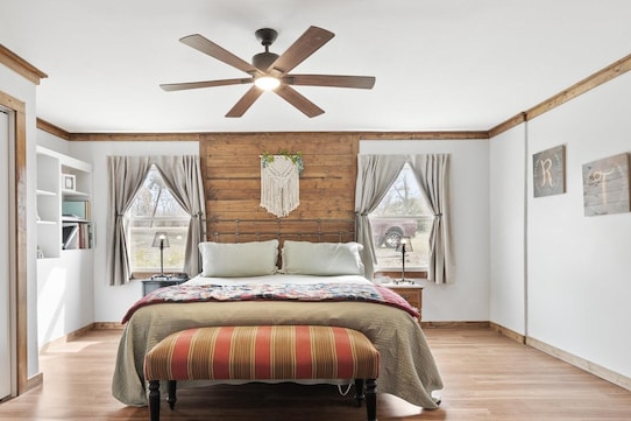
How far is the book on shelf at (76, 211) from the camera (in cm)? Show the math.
Opposite edges: (62, 210), (90, 210)
Actual size ≈ 32.9 cm
Apparent size = 90 − 62 = 28 px
Focal length ≈ 460 px
Depth = focal length × actual size ÷ apparent size = 460 × 32.9 ÷ 28 = 540.5 cm
